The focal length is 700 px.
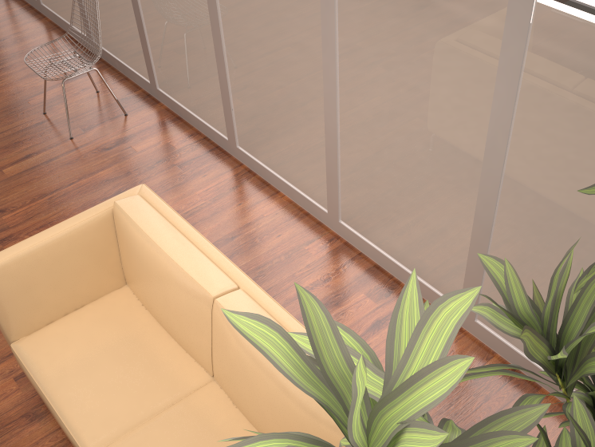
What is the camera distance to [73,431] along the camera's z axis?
277 centimetres

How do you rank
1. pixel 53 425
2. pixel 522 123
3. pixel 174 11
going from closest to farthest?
pixel 522 123 → pixel 53 425 → pixel 174 11

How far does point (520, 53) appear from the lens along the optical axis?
8.31 ft

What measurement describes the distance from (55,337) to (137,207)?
27.2 inches

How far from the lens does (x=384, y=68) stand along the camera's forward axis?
3168 millimetres

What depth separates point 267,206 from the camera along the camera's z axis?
4.41 meters

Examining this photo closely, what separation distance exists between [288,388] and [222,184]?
2391 millimetres

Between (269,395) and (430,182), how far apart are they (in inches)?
52.0

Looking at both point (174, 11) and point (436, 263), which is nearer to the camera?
point (436, 263)

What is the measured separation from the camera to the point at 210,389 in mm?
2909

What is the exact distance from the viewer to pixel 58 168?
4.84 m

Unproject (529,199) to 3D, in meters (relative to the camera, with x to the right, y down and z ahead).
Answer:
(0.93, -0.09, 2.81)

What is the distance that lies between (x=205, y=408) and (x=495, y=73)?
68.1 inches

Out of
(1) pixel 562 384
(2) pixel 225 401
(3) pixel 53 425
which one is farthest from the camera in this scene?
(3) pixel 53 425

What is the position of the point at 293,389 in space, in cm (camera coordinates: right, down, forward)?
(-2, 57, 239)

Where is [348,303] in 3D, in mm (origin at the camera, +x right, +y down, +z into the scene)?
(272, 431, 3757)

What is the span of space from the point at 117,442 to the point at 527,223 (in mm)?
1867

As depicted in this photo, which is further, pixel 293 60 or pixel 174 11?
pixel 174 11

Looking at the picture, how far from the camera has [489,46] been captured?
2641 mm

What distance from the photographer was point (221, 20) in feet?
13.5

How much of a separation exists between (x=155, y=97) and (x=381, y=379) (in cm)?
461

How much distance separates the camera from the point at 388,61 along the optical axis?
10.3 ft

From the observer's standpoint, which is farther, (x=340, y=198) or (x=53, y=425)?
(x=340, y=198)
